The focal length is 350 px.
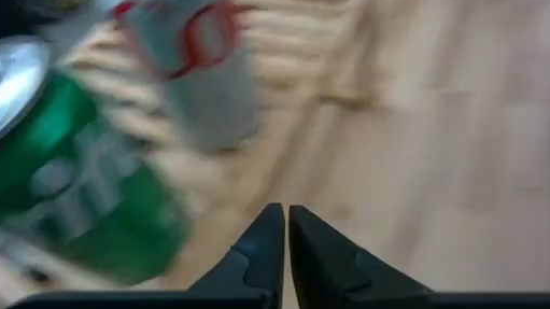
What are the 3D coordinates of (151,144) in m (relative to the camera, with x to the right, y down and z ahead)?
(-0.090, -0.007, 0.248)

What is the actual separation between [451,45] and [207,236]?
1.459 feet

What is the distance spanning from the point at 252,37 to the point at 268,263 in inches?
10.27

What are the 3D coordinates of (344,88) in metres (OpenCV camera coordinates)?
(0.092, -0.087, 0.470)

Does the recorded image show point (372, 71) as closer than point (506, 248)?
No

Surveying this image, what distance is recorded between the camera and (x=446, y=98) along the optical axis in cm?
43.9

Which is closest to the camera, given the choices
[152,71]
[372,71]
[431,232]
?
[152,71]

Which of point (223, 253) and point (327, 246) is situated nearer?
point (327, 246)

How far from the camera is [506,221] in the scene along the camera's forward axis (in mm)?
345

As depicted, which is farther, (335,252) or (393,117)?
(393,117)

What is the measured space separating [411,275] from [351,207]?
0.086 metres

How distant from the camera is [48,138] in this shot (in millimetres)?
107

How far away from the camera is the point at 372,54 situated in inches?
19.83

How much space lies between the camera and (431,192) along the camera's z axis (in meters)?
0.373

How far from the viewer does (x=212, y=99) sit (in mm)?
190

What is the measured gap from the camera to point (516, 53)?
46.1 cm

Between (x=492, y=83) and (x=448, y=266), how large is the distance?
9.63 inches

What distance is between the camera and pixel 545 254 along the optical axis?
12.72 inches

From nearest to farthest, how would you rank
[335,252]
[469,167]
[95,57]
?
[335,252]
[95,57]
[469,167]

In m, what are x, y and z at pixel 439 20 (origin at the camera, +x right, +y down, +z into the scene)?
(0.238, -0.193, 0.519)

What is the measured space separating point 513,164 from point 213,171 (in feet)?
1.070

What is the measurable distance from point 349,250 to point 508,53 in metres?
0.504

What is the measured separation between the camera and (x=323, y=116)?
17.87 inches
